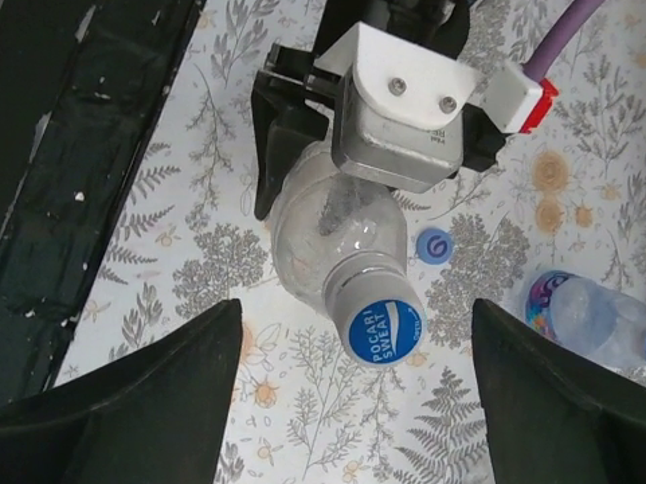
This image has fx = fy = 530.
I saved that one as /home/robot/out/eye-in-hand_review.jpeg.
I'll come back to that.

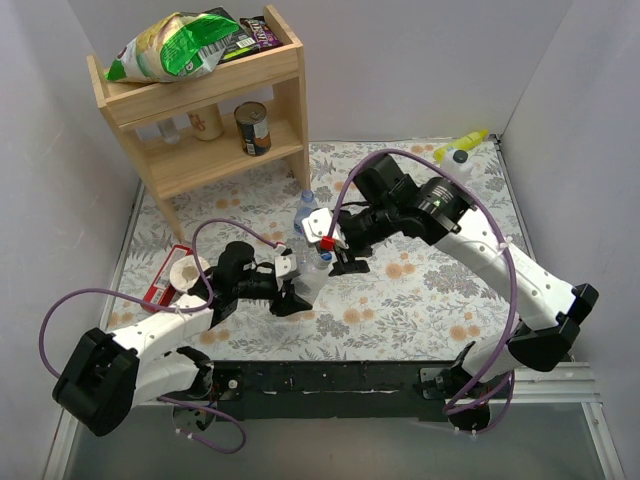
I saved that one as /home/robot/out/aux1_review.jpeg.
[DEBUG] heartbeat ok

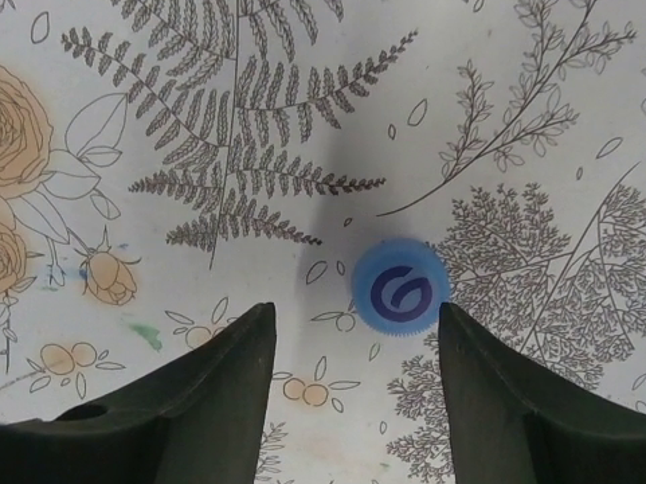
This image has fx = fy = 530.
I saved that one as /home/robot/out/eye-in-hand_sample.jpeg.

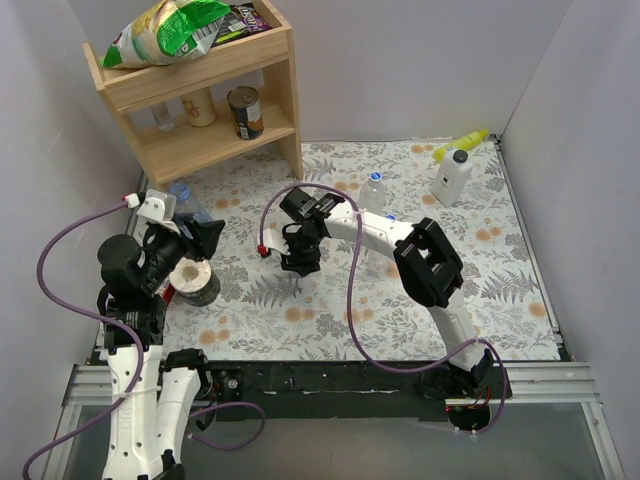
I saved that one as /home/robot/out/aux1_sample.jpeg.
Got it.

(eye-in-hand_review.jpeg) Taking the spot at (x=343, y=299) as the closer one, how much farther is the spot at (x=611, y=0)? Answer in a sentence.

Taking the spot at (x=343, y=299) as the reference, the spot at (x=611, y=0) is farther away by 31.9cm.

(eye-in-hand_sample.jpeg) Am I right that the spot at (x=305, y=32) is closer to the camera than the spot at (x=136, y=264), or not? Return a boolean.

True

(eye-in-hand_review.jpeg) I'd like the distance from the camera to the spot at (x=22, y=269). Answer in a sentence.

From where the picture was taken, the spot at (x=22, y=269) is about 40.2cm away.

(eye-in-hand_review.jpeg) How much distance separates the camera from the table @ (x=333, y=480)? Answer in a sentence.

From where the picture was taken, the table @ (x=333, y=480) is about 44.4cm away.

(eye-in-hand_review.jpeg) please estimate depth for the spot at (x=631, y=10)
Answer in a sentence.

Looking through the camera, the spot at (x=631, y=10) is about 49.7cm away.

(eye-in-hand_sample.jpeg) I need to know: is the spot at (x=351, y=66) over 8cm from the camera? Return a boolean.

True

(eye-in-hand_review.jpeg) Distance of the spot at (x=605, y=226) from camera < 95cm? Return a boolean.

True

